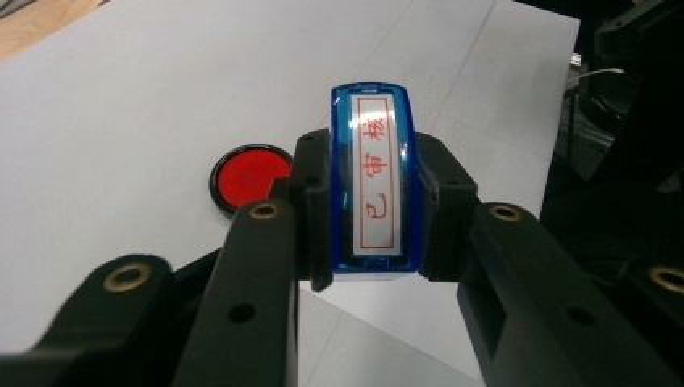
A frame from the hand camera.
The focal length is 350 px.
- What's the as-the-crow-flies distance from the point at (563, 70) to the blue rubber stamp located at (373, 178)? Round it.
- approx. 15 in
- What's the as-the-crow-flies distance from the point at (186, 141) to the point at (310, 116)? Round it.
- approx. 4 in
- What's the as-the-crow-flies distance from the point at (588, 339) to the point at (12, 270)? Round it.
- approx. 12 in
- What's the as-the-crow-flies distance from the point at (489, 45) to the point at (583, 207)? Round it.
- approx. 8 in
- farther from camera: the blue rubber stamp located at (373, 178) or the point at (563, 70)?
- the point at (563, 70)
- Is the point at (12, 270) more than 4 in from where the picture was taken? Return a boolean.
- true
